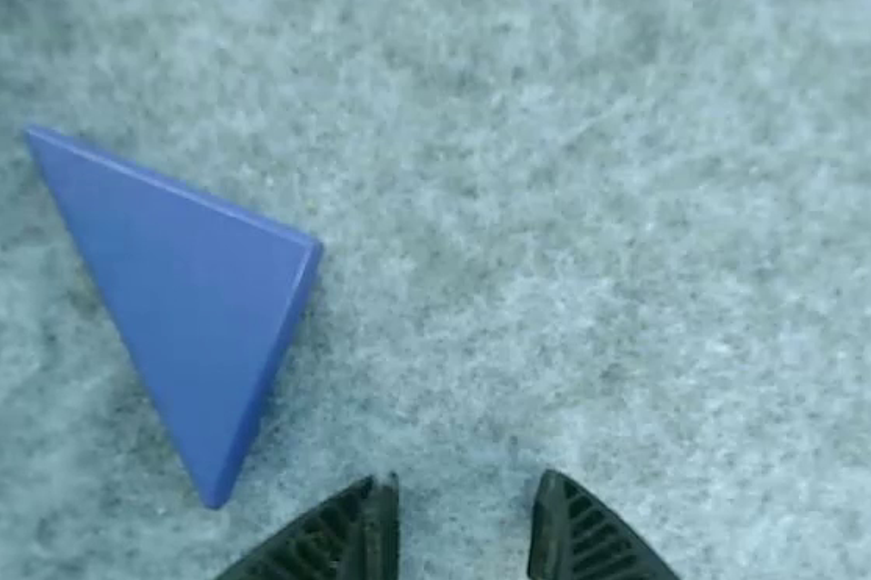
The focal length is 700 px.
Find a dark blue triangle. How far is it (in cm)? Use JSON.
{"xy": [202, 279], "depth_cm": 10.6}
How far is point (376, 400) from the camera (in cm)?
11.8
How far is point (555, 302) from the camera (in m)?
0.117
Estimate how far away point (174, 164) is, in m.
0.114
